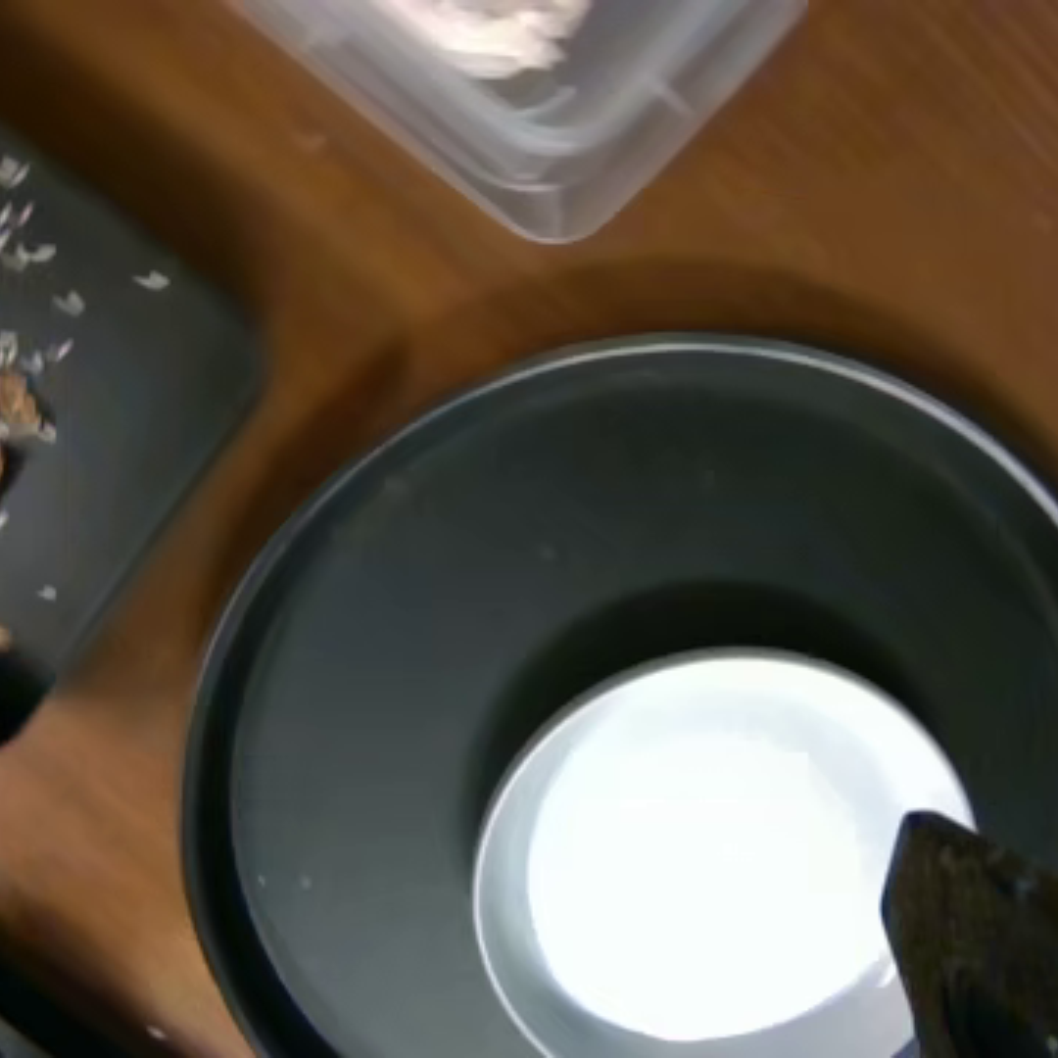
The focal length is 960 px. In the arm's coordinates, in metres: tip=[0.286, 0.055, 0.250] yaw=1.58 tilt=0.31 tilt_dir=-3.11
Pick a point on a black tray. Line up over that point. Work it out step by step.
Black tray: pixel (148, 395)
Going straight down, the gripper lands at: (435, 520)
Error right in the picture ≈ -0.104 m
Error up in the picture ≈ 0.044 m
Picture right, in the arm's axes = (cos(yaw), sin(yaw)) = (cos(1.58), sin(1.58)) = (-0.009, 1.000)
Picture up, in the arm's axes = (-sin(yaw), cos(yaw)) = (-1.000, -0.009)
Move = error right · picture right + error up · picture up = -0.104 · (-0.009, 1.000) + 0.044 · (-1.000, -0.009) = (-0.043, -0.104) m
Goal = tip + move = (0.286, 0.055) + (-0.043, -0.104) = (0.243, -0.049) m
Distance to move = √((-0.043)² + (-0.104)²) = 0.113 m
Lined up already (within 0.02 m)? 0.113 ≥ 0.02, so no
